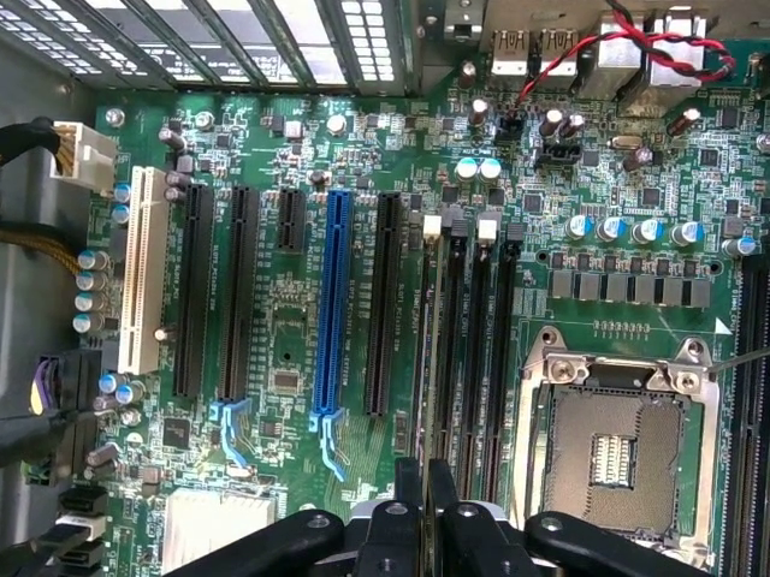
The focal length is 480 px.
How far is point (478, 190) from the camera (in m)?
0.196
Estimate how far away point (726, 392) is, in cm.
18.5
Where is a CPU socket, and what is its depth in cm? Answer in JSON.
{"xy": [614, 462], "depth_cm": 18.8}
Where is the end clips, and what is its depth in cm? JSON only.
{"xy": [433, 226], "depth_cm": 17.8}
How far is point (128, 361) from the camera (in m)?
0.194
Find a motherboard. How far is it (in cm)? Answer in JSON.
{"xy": [302, 313], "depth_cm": 20.3}
